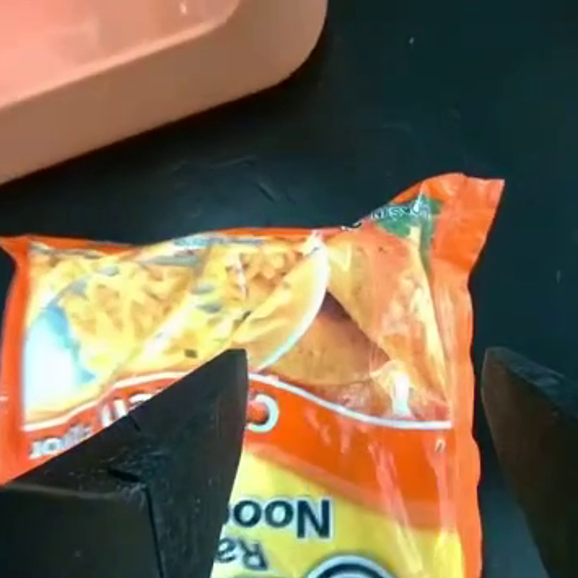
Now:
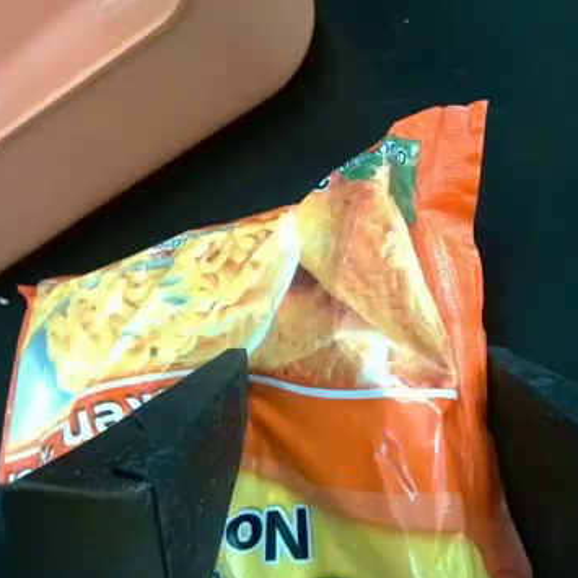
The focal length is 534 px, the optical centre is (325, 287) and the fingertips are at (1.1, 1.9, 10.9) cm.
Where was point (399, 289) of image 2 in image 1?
[421, 338]
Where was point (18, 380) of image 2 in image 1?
[26, 347]
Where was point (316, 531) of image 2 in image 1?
[337, 518]
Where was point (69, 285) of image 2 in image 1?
[80, 265]
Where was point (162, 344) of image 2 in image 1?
[198, 347]
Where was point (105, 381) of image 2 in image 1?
[142, 374]
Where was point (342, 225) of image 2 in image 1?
[376, 271]
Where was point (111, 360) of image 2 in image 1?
[146, 355]
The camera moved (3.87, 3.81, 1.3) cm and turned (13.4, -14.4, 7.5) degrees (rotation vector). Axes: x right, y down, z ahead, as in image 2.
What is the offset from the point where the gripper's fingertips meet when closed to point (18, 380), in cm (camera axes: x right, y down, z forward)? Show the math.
In image 1: (26, 347)
Lens distortion: small
With the camera's turn undone = (26, 347) rotated by (-13.4, 14.4, -7.5) degrees = (189, 496)
Disparity in x = 189 - 18 = 171 px
Pixels from centre = 189 - 325 = -136 px
Depth = (focal length · move right - pixels from centre · move ahead) / disparity = (534 · 3.87 - (-136) · 1.3) / 171 = (2066.58 - (-176.8)) / 171 = 2243.38 / 171 = 13.1 cm
Right of the camera = (x - centre x) · depth / focal length = (18 - 325) · 13.1 / 534 = -7.5 cm
Down from the camera = (y - centre y) · depth / focal length = (380 - 287) · 13.1 / 534 = 2.3 cm
Offset = (right, down, depth) - fingertips = (-7.5, 2.3, 13.1) - (1.1, 1.9, 10.9) = (-8.6, 0.4, 2.2) cm
Would the fingertips close on that exact spot? no
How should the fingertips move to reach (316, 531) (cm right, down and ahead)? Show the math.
In image 1: (337, 518)
Lens distortion: small
With the camera's turn undone = (337, 518) rotated by (-13.4, 14.4, -7.5) degrees = (534, 690)
Disparity in x = 534 - 316 = 218 px
Pixels from centre = 534 - 325 = 209 px
Depth = (focal length · move right - pixels from centre · move ahead) / disparity = (534 · 3.87 - 209 · 1.3) / 218 = (2066.58 - 271.7) / 218 = 1794.88 / 218 = 8.2 cm
Right of the camera = (x - centre x) · depth / focal length = (316 - 325) · 8.2 / 534 = -0.1 cm
Down from the camera = (y - centre y) · depth / focal length = (531 - 287) · 8.2 / 534 = 3.7 cm
Offset = (right, down, depth) - fingertips = (-0.1, 3.7, 8.2) - (1.1, 1.9, 10.9) = (-1.2, 1.8, -2.7) cm
Would the fingertips close on that exact spot? maybe
